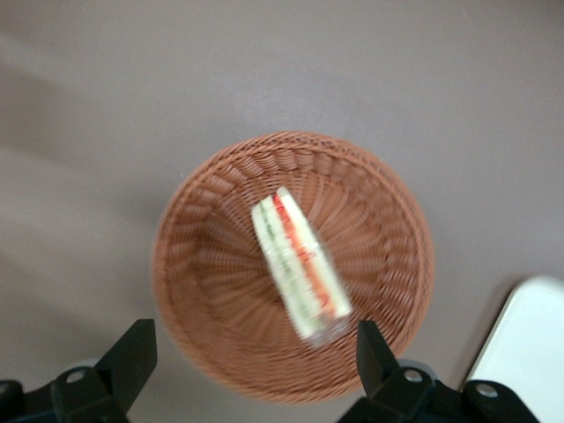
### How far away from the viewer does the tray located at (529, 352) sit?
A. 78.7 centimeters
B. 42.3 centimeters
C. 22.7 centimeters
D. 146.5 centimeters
B

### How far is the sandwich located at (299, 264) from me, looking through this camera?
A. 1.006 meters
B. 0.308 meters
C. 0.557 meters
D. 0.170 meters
B

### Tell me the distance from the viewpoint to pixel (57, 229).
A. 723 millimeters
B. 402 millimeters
B

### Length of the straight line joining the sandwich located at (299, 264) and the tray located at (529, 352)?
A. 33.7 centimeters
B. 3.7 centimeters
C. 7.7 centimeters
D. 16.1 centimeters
A

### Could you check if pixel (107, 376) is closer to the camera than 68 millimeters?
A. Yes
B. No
B

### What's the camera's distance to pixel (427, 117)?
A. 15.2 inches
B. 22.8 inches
A

